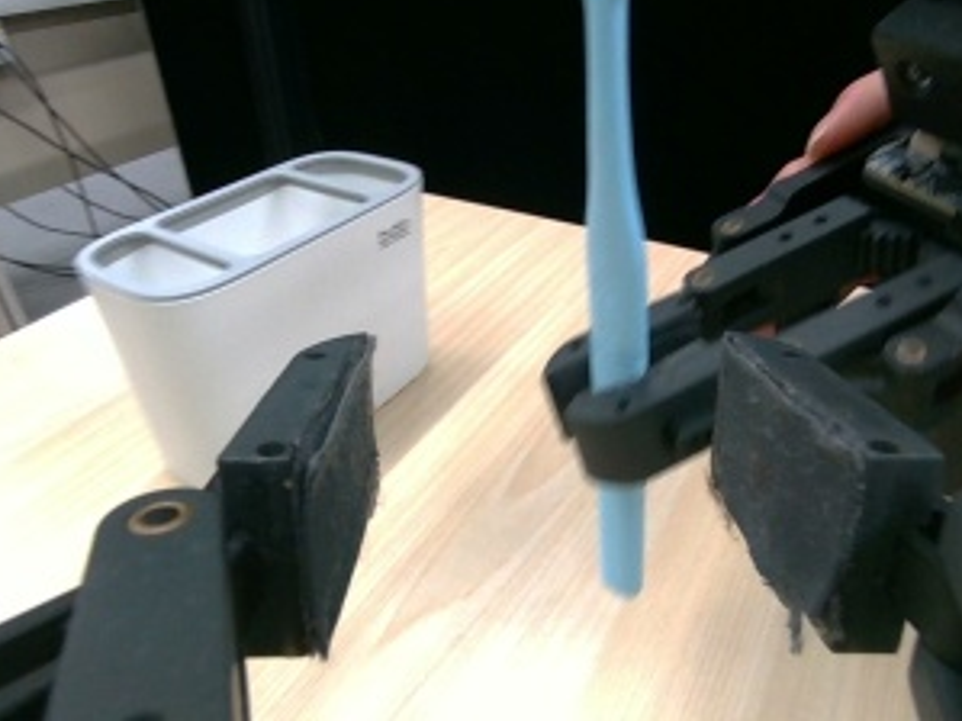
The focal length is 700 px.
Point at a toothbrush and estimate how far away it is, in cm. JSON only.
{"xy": [625, 278], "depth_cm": 13.4}
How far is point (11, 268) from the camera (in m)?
1.804
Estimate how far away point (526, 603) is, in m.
0.266
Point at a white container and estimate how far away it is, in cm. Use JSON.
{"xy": [278, 265], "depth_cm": 26.7}
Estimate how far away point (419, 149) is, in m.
1.185
